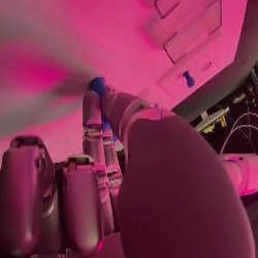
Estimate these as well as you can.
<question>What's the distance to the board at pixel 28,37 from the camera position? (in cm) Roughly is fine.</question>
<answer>Estimated at 7 cm.</answer>
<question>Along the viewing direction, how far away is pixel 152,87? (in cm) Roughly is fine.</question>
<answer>The depth is 21 cm.</answer>
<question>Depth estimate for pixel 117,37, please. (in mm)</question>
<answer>About 115 mm from the camera.</answer>
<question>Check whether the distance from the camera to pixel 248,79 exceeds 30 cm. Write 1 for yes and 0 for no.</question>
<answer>1</answer>
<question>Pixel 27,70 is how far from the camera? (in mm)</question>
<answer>92 mm from the camera.</answer>
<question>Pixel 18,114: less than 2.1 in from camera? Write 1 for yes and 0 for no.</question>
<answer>0</answer>
